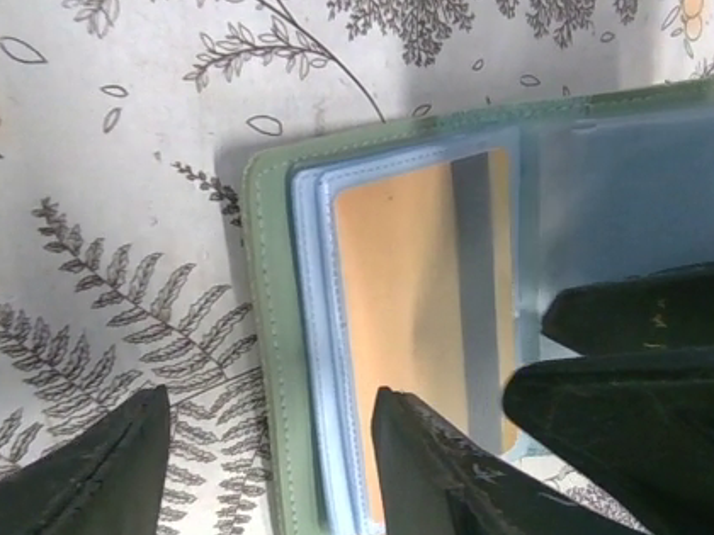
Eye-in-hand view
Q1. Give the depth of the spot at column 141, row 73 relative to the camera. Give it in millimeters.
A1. 142 mm.

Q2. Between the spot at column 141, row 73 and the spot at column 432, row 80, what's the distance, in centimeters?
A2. 7.4 cm.

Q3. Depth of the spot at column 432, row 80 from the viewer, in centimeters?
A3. 18.4 cm.

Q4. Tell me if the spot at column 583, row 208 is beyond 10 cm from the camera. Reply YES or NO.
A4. YES.

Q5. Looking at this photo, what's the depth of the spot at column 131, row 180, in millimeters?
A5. 143 mm.

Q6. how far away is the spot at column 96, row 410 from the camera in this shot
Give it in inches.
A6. 5.7 in.

